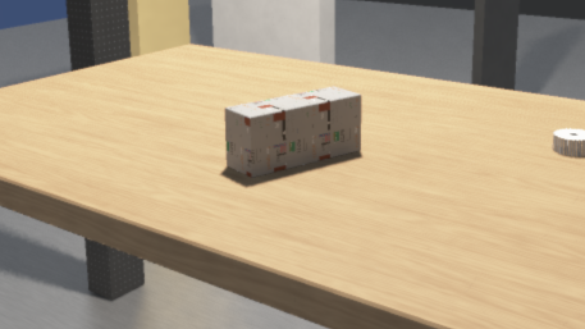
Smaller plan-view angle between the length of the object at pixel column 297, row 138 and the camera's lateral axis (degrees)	37
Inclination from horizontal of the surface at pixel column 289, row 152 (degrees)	90
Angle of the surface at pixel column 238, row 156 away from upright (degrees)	0
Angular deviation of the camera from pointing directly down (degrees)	71
